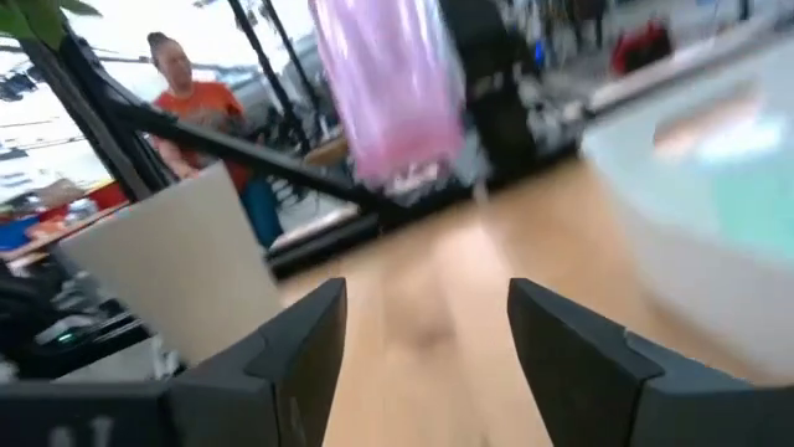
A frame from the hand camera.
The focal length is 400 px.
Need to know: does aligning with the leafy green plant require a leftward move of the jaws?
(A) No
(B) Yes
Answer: (B)
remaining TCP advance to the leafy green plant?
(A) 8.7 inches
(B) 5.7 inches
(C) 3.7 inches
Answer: (A)
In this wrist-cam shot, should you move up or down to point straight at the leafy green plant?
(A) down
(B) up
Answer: (B)
